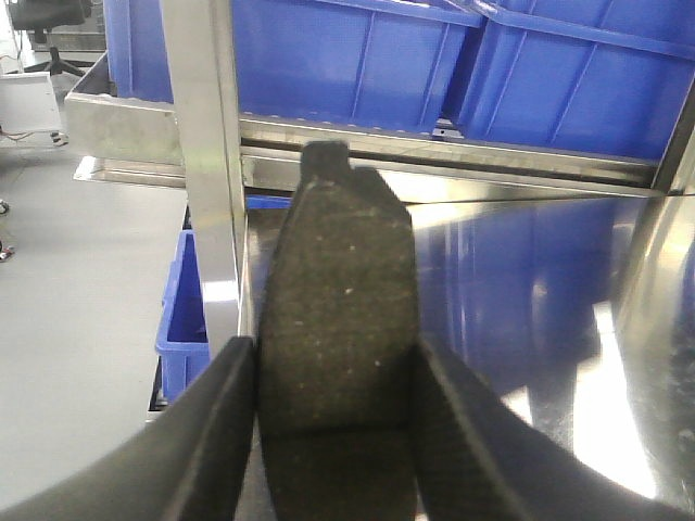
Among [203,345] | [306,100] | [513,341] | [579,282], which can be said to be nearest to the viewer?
[513,341]

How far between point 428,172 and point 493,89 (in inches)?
6.16

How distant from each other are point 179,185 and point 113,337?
1049 millimetres

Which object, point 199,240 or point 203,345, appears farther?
point 203,345

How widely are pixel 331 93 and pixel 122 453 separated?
0.695 metres

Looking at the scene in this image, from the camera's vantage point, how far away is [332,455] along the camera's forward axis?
0.372ft

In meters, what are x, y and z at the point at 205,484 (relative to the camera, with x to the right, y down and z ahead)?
(-0.018, 0.033, 0.073)

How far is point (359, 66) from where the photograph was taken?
0.716 m

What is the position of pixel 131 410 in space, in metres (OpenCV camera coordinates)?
(-0.506, 0.434, 1.342)

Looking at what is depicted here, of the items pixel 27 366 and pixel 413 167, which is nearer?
pixel 413 167

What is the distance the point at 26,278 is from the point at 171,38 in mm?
1532

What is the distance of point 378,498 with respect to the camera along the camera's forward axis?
11.6 cm

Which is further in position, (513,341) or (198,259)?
(198,259)

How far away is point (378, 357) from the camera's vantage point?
0.111m

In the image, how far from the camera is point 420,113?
766 mm

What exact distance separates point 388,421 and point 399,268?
0.033 meters

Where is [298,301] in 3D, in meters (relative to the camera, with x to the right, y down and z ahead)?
(-0.008, 0.013, 0.108)

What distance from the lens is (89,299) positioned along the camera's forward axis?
66.38 inches

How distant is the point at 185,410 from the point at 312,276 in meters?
0.035

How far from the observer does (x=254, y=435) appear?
0.450ft

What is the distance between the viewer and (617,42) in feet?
2.263

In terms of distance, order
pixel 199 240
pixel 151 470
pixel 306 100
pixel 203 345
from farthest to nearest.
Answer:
pixel 203 345
pixel 306 100
pixel 199 240
pixel 151 470

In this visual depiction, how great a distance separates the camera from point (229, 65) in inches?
21.79
